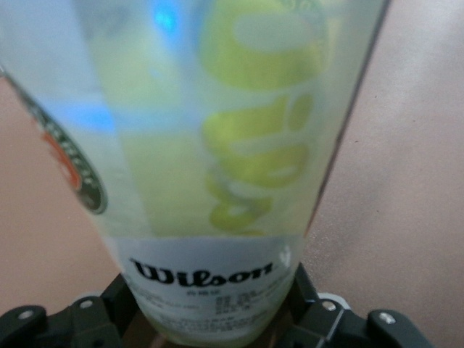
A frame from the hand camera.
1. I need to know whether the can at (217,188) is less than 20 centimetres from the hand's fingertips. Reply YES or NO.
YES.
